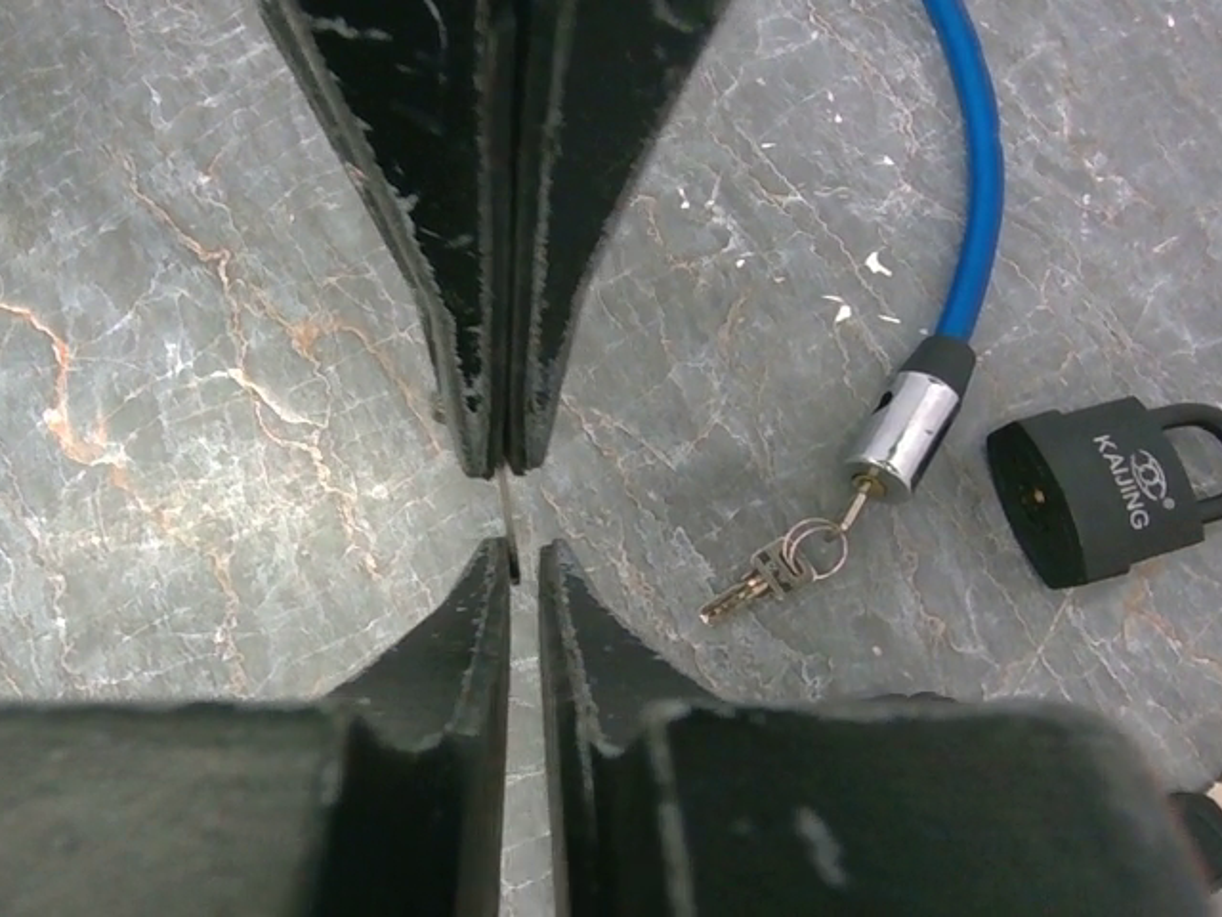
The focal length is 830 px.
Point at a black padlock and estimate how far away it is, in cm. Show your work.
Position in the image: (1102, 507)
Opposite edges: (1106, 403), (1154, 554)
Size in pixels = sqrt((1154 - 1106)^2 + (554 - 403)^2) = 158 px
Real size ≈ 5.1 cm
Depth = focal length * real size / size in pixels = 830 * 5.1 / 158 = 26.8 cm
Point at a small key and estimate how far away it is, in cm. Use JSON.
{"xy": [1209, 810], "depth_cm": 3.2}
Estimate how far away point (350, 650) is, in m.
0.272
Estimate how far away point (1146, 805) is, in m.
0.032
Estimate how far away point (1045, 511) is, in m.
0.270
